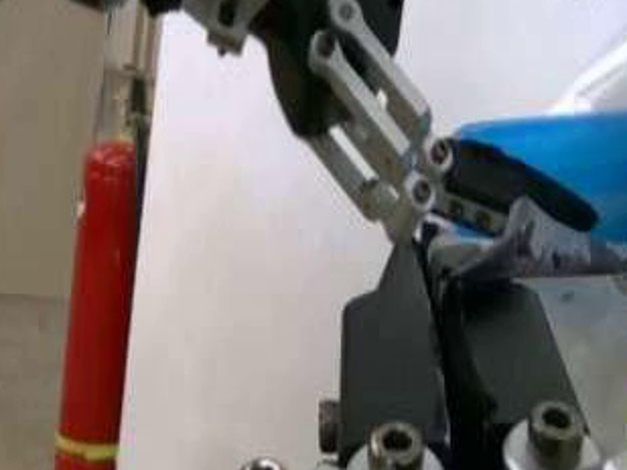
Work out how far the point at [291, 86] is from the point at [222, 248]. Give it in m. Around 0.534 m, point to point.
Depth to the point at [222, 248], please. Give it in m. I'd say 0.762 m.
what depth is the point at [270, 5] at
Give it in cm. Depth: 23.2 cm.
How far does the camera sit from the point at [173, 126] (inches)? 34.2 in or so.
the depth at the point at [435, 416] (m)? Its depth is about 0.097 m.
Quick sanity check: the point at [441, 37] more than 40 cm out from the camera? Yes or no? Yes.
